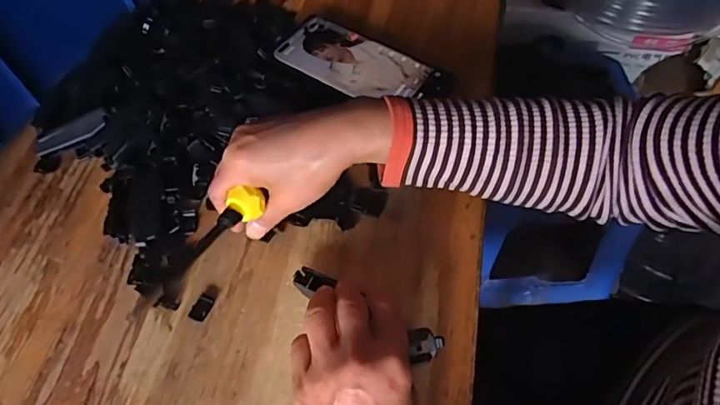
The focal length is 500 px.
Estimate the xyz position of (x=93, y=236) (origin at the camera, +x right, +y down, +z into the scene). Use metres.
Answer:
(-0.211, 0.027, 0.393)

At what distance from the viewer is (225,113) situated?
0.429 metres

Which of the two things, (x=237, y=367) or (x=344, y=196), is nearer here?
(x=237, y=367)

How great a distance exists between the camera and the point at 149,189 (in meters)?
0.393

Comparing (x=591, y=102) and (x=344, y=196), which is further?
(x=344, y=196)

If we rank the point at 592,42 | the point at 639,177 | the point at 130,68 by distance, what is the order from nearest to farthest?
the point at 639,177
the point at 130,68
the point at 592,42

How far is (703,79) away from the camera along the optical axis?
959 mm

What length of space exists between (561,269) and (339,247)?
799 mm

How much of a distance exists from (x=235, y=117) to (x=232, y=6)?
167mm

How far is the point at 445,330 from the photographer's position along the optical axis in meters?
0.343

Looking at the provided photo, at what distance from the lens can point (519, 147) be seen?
1.097 feet

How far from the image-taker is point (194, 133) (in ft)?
1.381

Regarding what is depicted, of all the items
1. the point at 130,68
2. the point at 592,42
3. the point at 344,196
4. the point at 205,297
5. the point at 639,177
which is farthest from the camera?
the point at 592,42

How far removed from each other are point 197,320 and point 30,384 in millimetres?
116

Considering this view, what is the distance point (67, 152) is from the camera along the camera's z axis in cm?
43.6

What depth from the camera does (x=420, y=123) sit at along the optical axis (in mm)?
319

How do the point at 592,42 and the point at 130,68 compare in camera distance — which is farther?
the point at 592,42

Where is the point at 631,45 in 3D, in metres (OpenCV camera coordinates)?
(0.493, -0.285, 0.901)

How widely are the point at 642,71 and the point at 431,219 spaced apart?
81.1cm

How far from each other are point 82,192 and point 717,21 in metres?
0.969

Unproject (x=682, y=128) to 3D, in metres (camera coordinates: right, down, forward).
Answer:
(0.190, -0.044, 0.293)

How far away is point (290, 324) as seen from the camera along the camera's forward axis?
1.152 ft

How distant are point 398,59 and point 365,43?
0.122 ft
